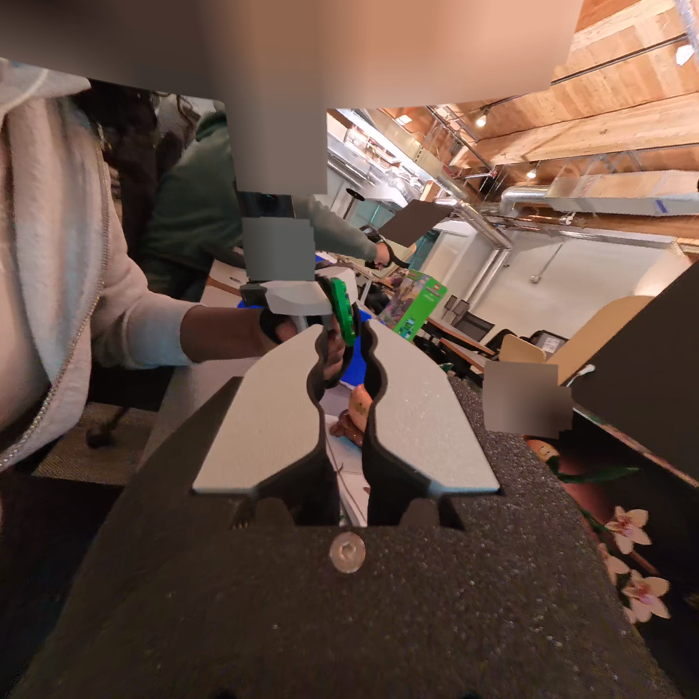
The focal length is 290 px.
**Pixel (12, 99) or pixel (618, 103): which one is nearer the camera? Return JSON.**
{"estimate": "pixel (12, 99)"}

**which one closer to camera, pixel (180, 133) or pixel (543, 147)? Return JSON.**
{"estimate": "pixel (180, 133)"}

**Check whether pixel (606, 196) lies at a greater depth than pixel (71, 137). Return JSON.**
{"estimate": true}

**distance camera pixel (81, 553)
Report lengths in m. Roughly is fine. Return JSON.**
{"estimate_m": 0.28}

